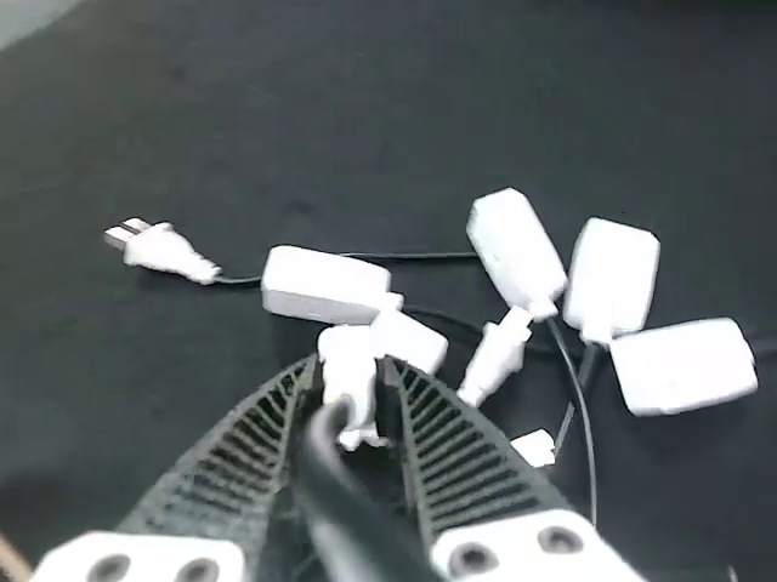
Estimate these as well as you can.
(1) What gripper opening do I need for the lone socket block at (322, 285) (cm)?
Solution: 2.9 centimetres
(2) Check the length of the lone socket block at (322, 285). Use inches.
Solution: 2.3 inches
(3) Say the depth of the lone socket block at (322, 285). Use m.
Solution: 0.222 metres
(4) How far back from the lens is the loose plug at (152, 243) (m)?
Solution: 0.251 metres
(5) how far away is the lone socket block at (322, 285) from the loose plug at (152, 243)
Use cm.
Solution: 8.8 centimetres
